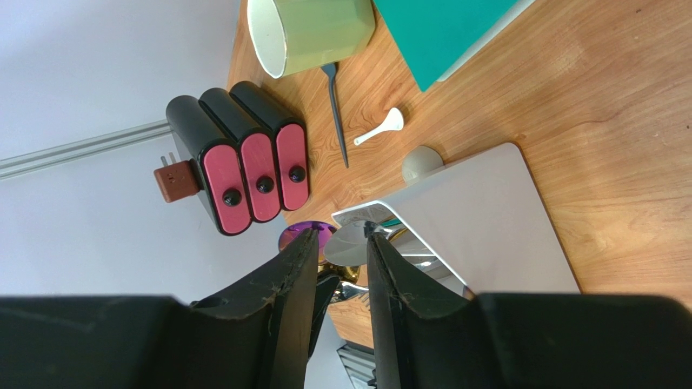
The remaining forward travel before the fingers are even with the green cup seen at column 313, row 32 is 22.9 centimetres.
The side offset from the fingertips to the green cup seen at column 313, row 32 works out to 2.6 centimetres left.
